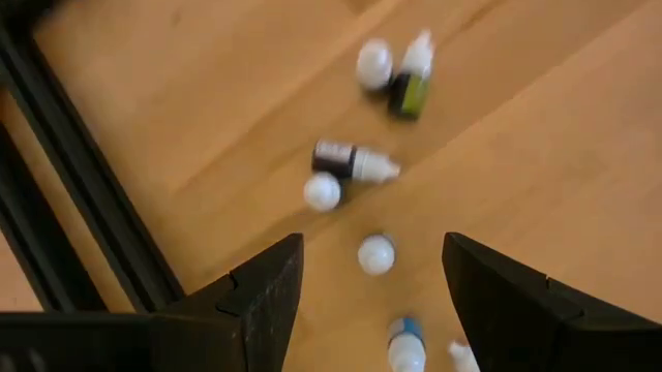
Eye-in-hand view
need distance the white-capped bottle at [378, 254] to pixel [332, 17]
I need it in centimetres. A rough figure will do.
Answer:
14 centimeters
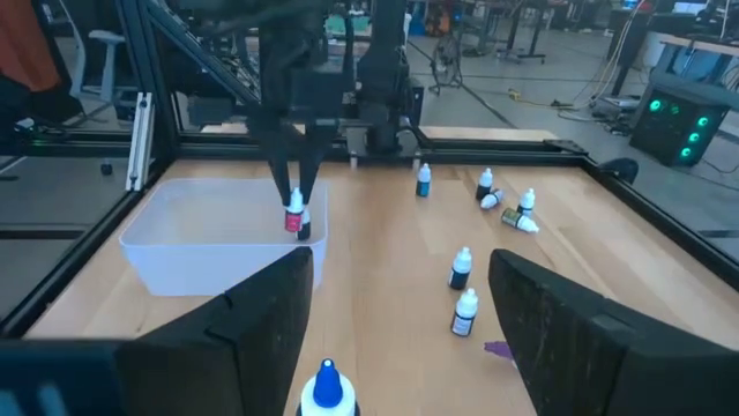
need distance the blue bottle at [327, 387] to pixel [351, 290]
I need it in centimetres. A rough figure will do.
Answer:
21 centimeters
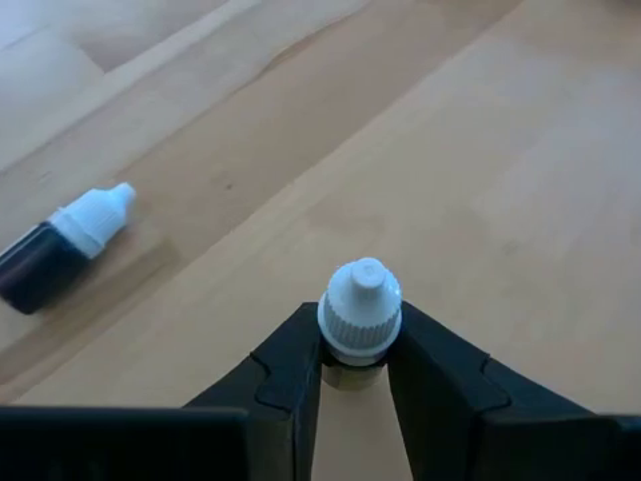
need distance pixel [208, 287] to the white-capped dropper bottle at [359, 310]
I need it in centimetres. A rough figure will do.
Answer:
6 centimeters
